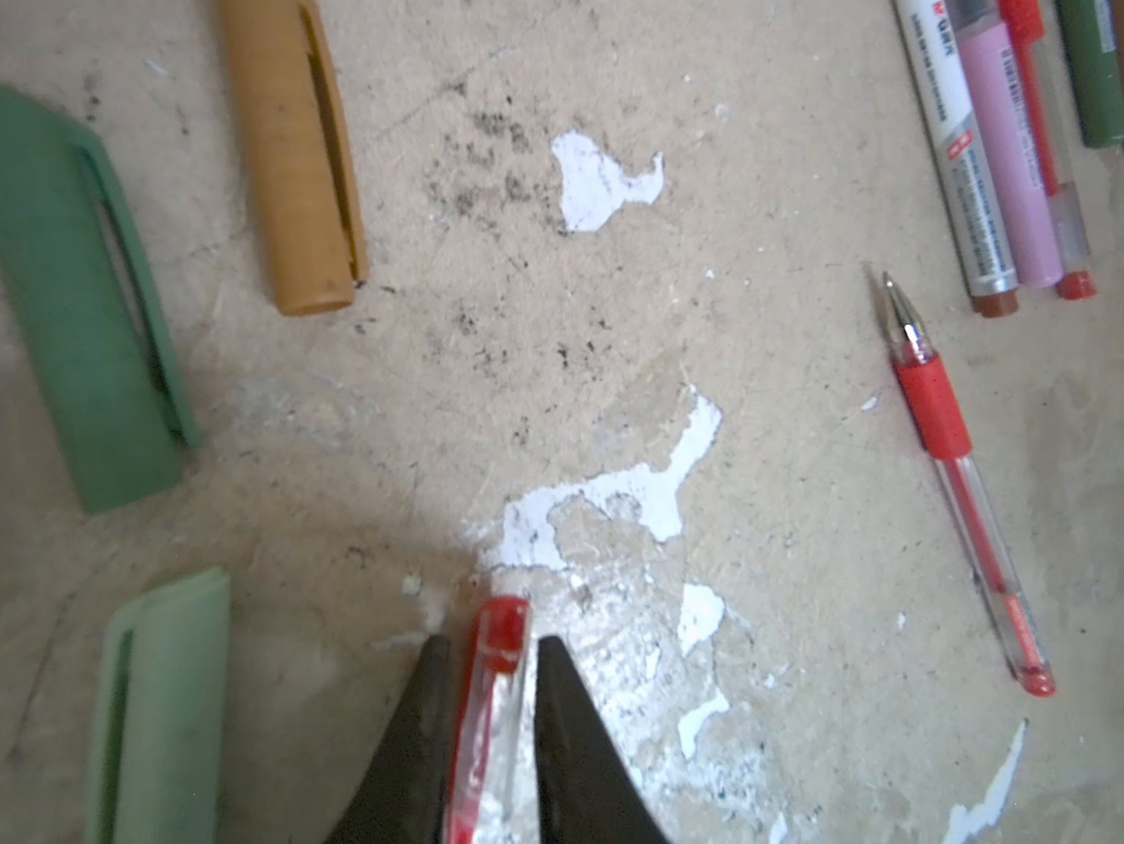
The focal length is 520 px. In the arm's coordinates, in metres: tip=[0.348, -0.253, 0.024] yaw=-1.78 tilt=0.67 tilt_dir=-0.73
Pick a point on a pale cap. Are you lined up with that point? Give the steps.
Pale cap: at (158, 704)
Where the gripper would land if lowered vertically: (489, 664)
Offset right in the image ≈ -0.053 m
Offset up in the image ≈ 0.004 m
Image right, in the arm's axes = (cos(yaw), sin(yaw)) = (cos(-1.78), sin(-1.78)) = (-0.208, -0.978)
Image up, in the arm's axes = (-sin(yaw), cos(yaw)) = (0.978, -0.208)
Move = offset right × image right + offset up × image up = -0.053 × (-0.208, -0.978) + 0.004 × (0.978, -0.208) = (0.015, 0.051) m
Target = tip + move = (0.348, -0.253) + (0.015, 0.051) = (0.363, -0.202) m
Length of the move = √(0.015² + 0.051²) = 0.053 m
Lined up (within 0.02 m)? 0.053 ≥ 0.02, so no
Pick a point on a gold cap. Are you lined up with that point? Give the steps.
Gold cap: at (285, 128)
Where the gripper would land if lowered vertically: (489, 664)
Offset right in the image ≈ -0.038 m
Offset up in the image ≈ 0.086 m
Image right, in the arm's axes = (cos(yaw), sin(yaw)) = (cos(-1.78), sin(-1.78)) = (-0.208, -0.978)
Image up, in the arm's axes = (-sin(yaw), cos(yaw)) = (0.978, -0.208)
Move = offset right × image right + offset up × image up = -0.038 × (-0.208, -0.978) + 0.086 × (0.978, -0.208) = (0.092, 0.019) m
Target = tip + move = (0.348, -0.253) + (0.092, 0.019) = (0.440, -0.234) m
Length of the move = √(0.092² + 0.019²) = 0.094 m
Lined up (within 0.02 m)? 0.094 ≥ 0.02, so no
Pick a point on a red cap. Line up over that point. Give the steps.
Red cap: at (481, 727)
Where the gripper would land if lowered vertically: (489, 664)
Offset right in the image ≈ 0.000 m
Offset up in the image ≈ -0.012 m
Image right, in the arm's axes = (cos(yaw), sin(yaw)) = (cos(-1.78), sin(-1.78)) = (-0.208, -0.978)
Image up, in the arm's axes = (-sin(yaw), cos(yaw)) = (0.978, -0.208)
Move = offset right × image right + offset up × image up = 0.000 × (-0.208, -0.978) + (-0.012) × (0.978, -0.208) = (-0.012, 0.002) m
Target = tip + move = (0.348, -0.253) + (-0.012, 0.002) = (0.336, -0.251) m
Length of the move = √((-0.012)² + 0.002²) = 0.012 m
Lined up before the move (within 0.02 m)? 0.012 < 0.02, so yes
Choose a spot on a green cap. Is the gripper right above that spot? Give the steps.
Green cap: at (74, 296)
Where the gripper would land if lowered vertically: (489, 664)
Offset right in the image ≈ -0.065 m
Offset up in the image ≈ 0.059 m
Image right, in the arm's axes = (cos(yaw), sin(yaw)) = (cos(-1.78), sin(-1.78)) = (-0.208, -0.978)
Image up, in the arm's axes = (-sin(yaw), cos(yaw)) = (0.978, -0.208)
Move = offset right × image right + offset up × image up = -0.065 × (-0.208, -0.978) + 0.059 × (0.978, -0.208) = (0.071, 0.051) m
Target = tip + move = (0.348, -0.253) + (0.071, 0.051) = (0.419, -0.202) m
Length of the move = √(0.071² + 0.051²) = 0.087 m
Lined up (within 0.02 m)? 0.087 ≥ 0.02, so no
